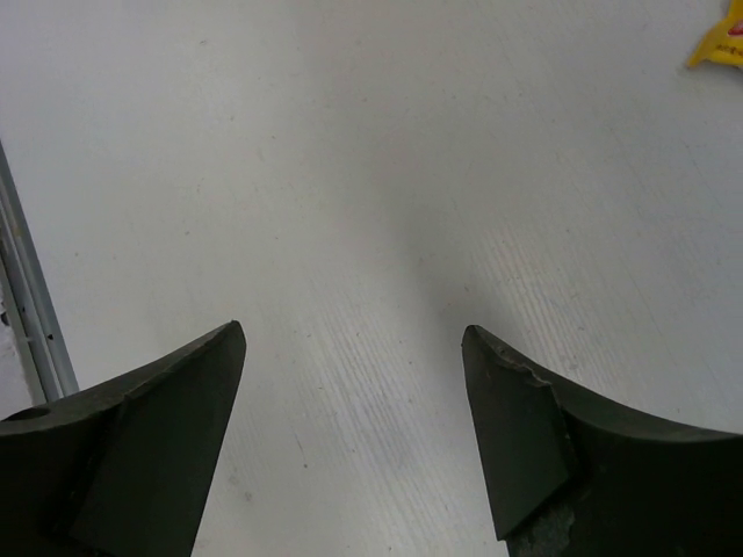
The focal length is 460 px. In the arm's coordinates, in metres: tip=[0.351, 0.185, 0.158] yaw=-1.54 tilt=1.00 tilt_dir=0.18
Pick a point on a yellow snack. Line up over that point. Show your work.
Yellow snack: at (721, 46)
Spot straight below the gripper: (413, 333)
Gap right in the image ≈ 0.166 m
Gap up in the image ≈ 0.150 m
Image right, in the arm's axes = (cos(yaw), sin(yaw)) = (cos(-1.54), sin(-1.54)) = (0.031, -1.000)
Image up, in the arm's axes = (-sin(yaw), cos(yaw)) = (1.000, 0.031)
Move = gap right * image right + gap up * image up = 0.166 * (0.031, -1.000) + 0.150 * (1.000, 0.031) = (0.155, -0.161) m
Goal = tip + move = (0.351, 0.185) + (0.155, -0.161) = (0.506, 0.024) m
Distance to move = sqrt(0.155^2 + (-0.161)^2) = 0.223 m
Lined up already (within 0.02 m)? 0.223 >= 0.02, so no
